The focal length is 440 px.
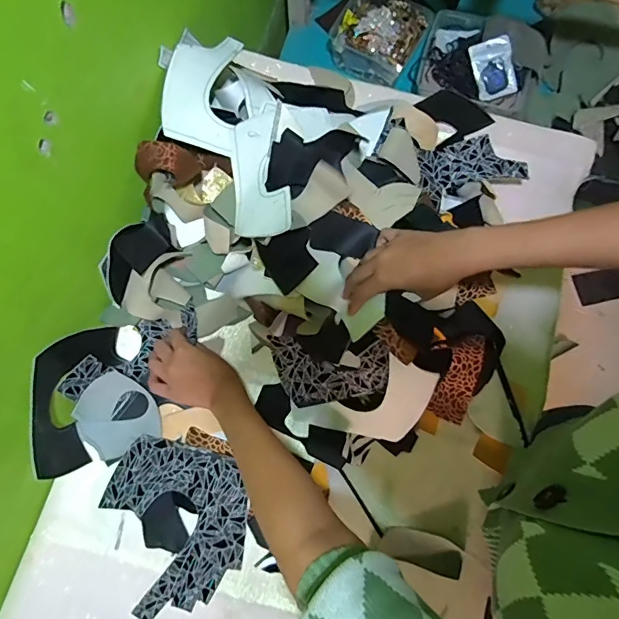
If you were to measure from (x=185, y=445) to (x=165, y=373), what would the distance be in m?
0.106

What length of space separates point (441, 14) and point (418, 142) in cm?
40.2

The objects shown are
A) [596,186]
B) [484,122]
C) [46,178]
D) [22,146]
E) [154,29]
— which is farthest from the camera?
[596,186]

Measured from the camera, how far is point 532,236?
0.410 meters

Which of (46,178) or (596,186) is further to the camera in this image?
(596,186)

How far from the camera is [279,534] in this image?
356mm

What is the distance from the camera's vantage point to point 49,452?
499 mm

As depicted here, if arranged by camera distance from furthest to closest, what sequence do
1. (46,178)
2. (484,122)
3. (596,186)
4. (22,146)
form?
1. (596,186)
2. (484,122)
3. (46,178)
4. (22,146)

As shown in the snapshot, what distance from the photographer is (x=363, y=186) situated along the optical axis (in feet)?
1.797

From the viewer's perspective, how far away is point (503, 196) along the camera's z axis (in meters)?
0.692

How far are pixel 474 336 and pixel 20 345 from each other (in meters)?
0.533

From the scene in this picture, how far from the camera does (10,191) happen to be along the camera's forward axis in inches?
15.20

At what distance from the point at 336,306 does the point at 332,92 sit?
14.79 inches

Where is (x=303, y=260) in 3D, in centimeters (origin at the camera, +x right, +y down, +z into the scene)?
(-0.7, -6.0, 54.2)

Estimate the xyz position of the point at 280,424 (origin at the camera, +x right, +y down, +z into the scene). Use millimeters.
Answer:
(-40, 156, 599)

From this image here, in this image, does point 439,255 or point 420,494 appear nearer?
point 439,255

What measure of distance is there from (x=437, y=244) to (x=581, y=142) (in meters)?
0.449

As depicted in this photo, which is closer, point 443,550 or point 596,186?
point 443,550

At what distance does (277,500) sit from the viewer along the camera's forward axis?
1.226 ft

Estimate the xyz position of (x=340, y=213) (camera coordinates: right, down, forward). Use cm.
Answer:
(3.8, -11.8, 54.6)

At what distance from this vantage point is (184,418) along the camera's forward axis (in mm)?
599

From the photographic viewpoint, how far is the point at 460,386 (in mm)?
598

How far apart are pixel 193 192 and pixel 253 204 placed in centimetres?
8.2
